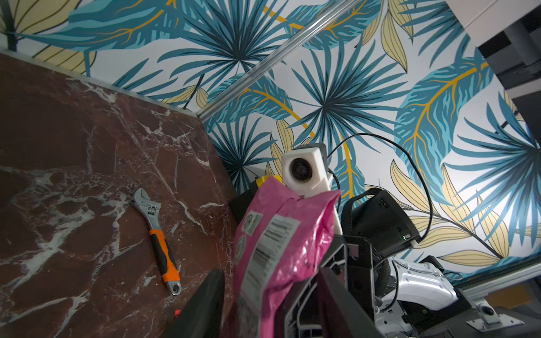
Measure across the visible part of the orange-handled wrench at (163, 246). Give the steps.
Physical size: about 20.1 cm
Opposite edges: (140, 188), (181, 290)
Size in the image = sqrt((181 - 140)^2 + (290 - 188)^2) = 110 px
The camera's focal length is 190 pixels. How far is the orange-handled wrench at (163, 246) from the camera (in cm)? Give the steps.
Depth = focal length * physical size / size in the image = 190 * 20.1 / 110 = 34.7 cm
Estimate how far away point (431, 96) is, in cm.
64.3
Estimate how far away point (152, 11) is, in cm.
39.5
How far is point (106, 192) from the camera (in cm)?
33.0
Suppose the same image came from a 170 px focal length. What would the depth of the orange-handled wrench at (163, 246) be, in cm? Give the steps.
Depth = focal length * physical size / size in the image = 170 * 20.1 / 110 = 31.1 cm
